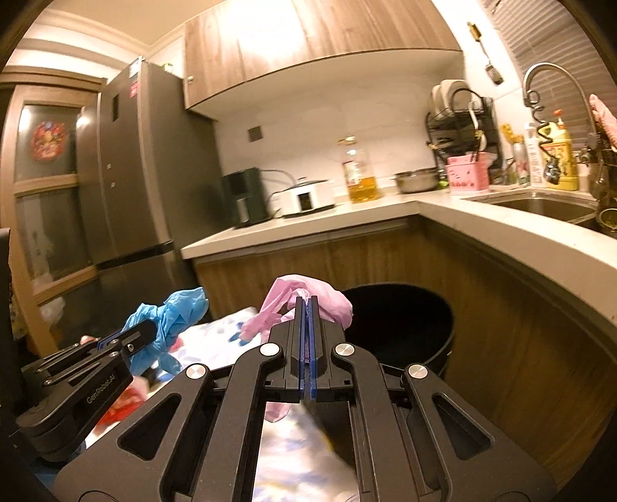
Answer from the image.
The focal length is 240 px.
Operator: What is the depth value of the wooden-fronted counter at (501, 228) (cm)? Reply in plain English.
Robot: Its depth is about 26.3 cm.
Operator: Kindly provide the distance between the wooden-fronted counter at (501, 228) and the spot at (134, 127). In cm, please. Reply in plain English.
Robot: Estimated: 124.2 cm.
Operator: Please tell me the depth of the blue glove at (174, 321) as seen from the camera. In cm, please. Reply in plain English.
Robot: The camera is 16.2 cm from the blue glove at (174, 321).
Operator: i need the depth for the black trash bin at (409, 324)
In cm, please. Reply in plain English.
Robot: Looks like 36.1 cm.
